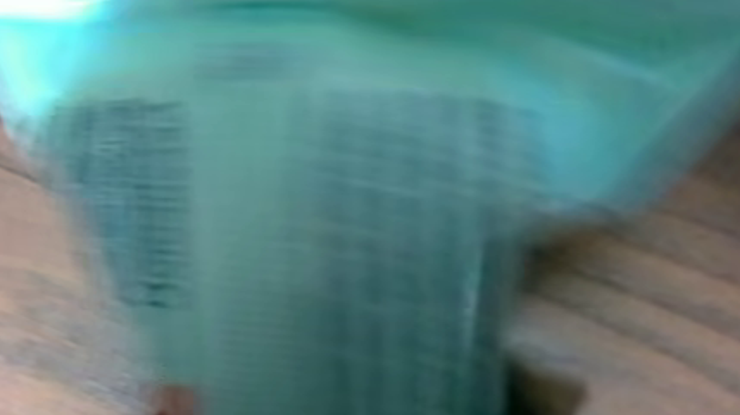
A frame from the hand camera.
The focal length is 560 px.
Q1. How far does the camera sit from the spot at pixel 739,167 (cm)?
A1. around 8.7 cm

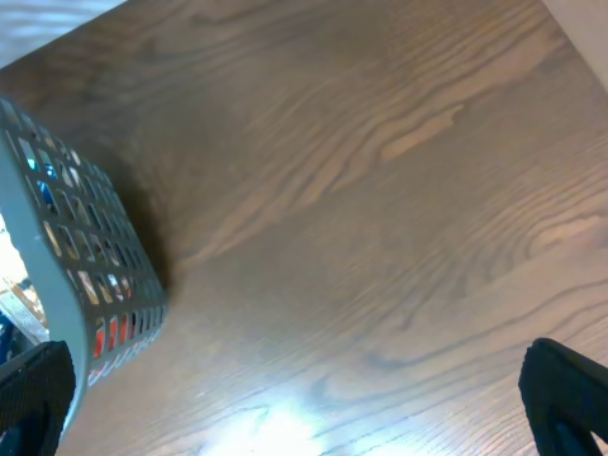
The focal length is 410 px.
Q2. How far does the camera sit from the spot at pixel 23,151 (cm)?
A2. around 29.4 cm

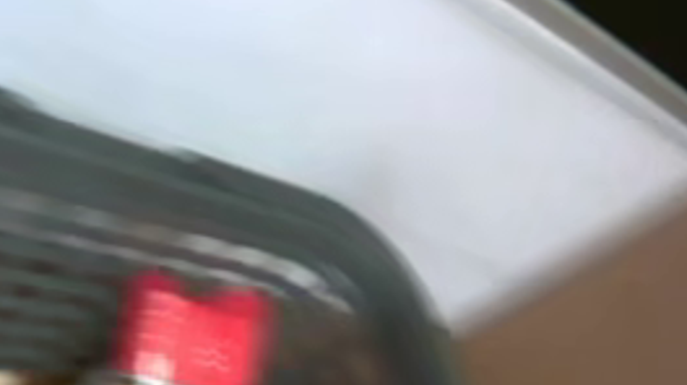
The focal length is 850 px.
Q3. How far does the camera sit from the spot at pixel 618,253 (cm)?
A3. around 99.1 cm

